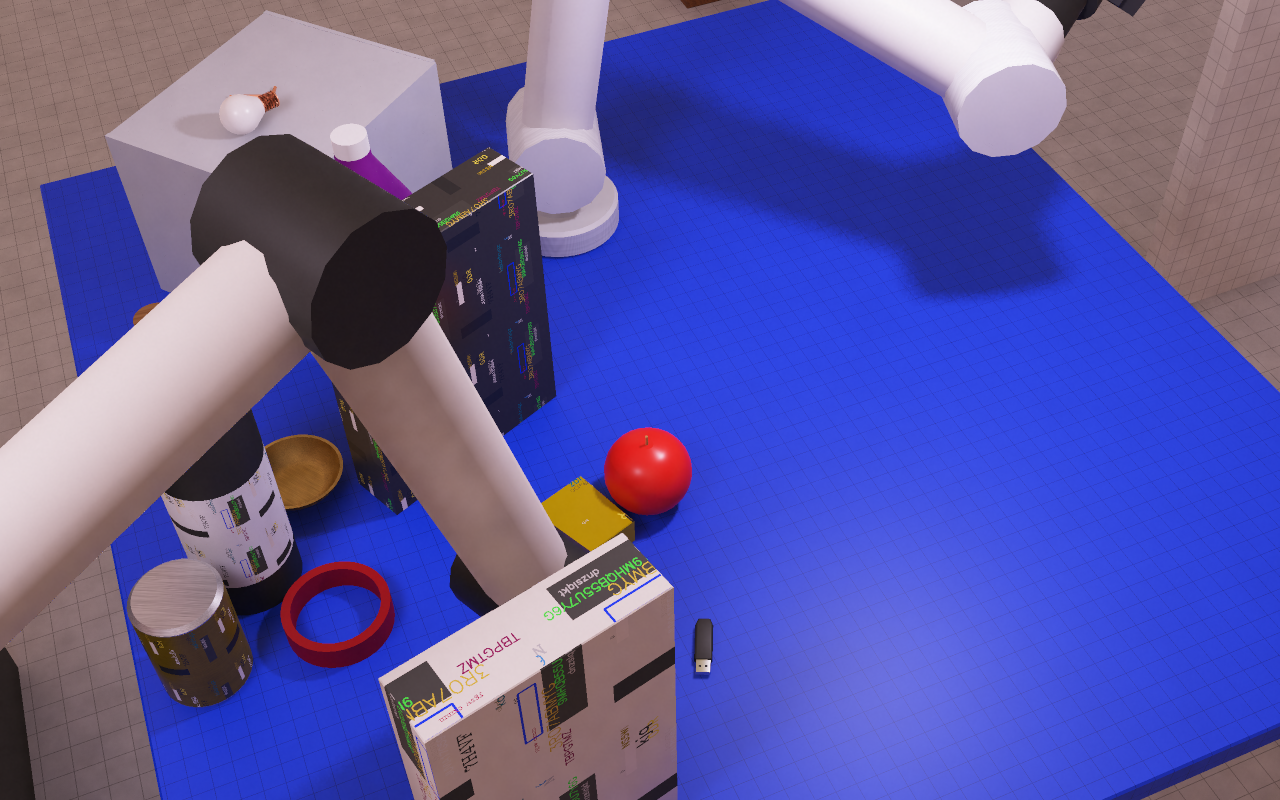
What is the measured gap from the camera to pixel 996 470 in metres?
1.30

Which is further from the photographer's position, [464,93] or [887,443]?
[464,93]

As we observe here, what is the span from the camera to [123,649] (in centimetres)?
220.4

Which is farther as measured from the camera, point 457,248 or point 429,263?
point 457,248

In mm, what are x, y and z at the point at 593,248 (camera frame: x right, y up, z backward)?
(-50, 163, -1527)

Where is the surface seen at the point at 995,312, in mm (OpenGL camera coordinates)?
(363, 89, -1449)

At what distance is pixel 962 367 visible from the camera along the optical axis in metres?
1.40

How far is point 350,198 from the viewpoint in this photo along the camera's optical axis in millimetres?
665

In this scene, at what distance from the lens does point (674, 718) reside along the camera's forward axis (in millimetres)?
979

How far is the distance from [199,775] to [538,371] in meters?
0.47

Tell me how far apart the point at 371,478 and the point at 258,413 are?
0.565 ft

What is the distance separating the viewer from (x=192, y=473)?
1081 mm

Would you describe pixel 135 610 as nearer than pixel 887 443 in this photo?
Yes

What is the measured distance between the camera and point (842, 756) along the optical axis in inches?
43.71

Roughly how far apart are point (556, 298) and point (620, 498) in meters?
0.31

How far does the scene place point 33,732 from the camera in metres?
2.11

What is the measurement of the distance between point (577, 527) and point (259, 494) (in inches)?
10.70
